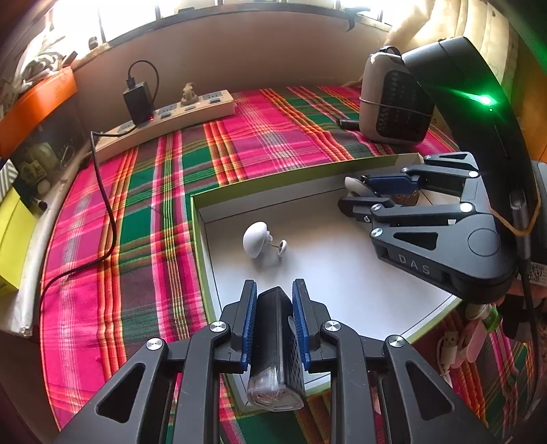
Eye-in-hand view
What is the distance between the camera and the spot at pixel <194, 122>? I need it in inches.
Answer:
Roughly 11.2 in from the viewpoint.
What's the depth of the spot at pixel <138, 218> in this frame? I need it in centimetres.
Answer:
18.3 cm or so.
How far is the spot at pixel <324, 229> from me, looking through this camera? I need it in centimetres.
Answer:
Depth: 17.2 cm.
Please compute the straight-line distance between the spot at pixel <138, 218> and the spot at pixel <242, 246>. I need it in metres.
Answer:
Just about 0.117 m.
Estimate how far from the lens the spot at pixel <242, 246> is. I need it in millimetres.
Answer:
Roughly 163 mm.
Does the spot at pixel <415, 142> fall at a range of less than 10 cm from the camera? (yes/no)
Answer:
no
